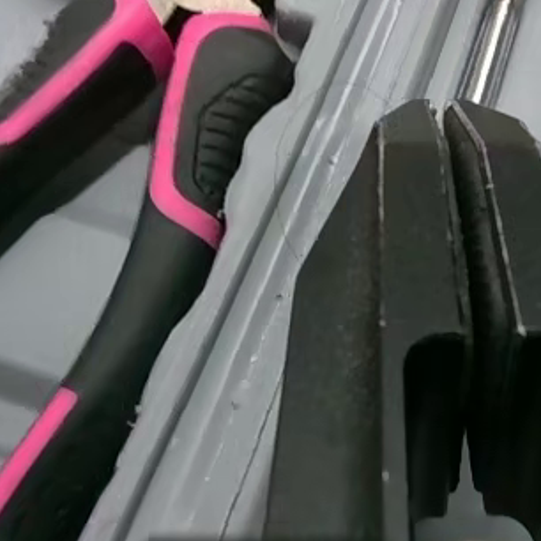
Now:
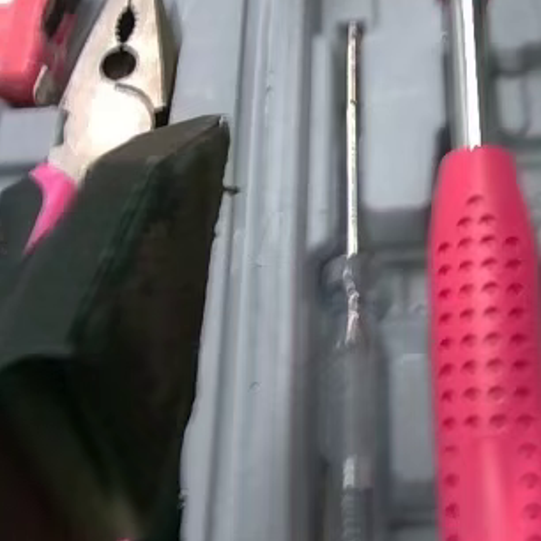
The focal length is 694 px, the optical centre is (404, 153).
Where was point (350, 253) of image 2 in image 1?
hidden
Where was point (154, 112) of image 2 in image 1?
out of view
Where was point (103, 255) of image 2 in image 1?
on the gripper
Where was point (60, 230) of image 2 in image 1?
on the gripper
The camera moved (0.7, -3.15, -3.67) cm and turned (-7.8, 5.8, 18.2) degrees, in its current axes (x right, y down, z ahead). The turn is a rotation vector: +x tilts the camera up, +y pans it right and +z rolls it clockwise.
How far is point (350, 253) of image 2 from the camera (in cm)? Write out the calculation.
Match in image 1: hidden, so can't triangulate
Estimated depth ≈ 15.1 cm
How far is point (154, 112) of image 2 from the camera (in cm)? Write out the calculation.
Match in image 1: out of view, so can't triangulate
Estimated depth ≈ 16.2 cm
